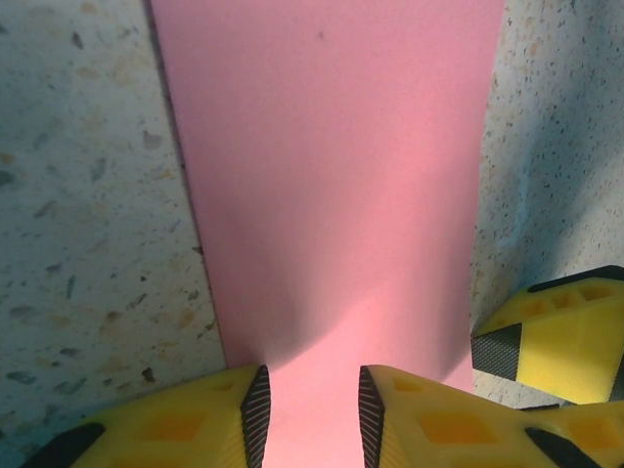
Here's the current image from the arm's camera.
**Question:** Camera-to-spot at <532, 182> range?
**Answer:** That's 15.9cm.

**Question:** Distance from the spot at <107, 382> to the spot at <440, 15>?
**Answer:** They're about 10.7cm apart.

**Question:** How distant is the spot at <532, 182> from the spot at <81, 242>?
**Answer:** Looks like 16.0cm.

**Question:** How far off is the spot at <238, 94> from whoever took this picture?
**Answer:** Roughly 6.9cm from the viewpoint.

